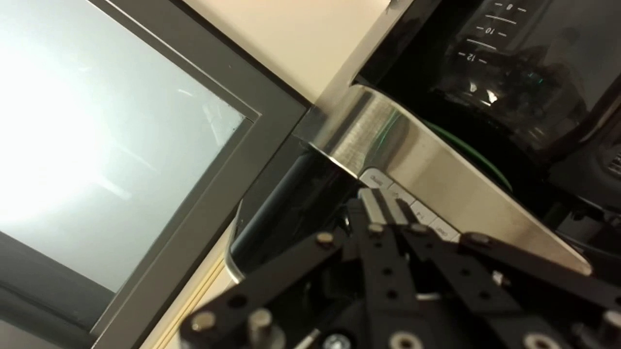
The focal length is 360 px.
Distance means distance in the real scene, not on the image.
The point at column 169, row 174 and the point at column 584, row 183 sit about 577 millimetres from each other.
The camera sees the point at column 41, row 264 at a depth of 640 millimetres.
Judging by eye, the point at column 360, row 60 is 260 millimetres from the camera.
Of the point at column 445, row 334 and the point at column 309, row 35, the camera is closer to the point at column 445, row 334.
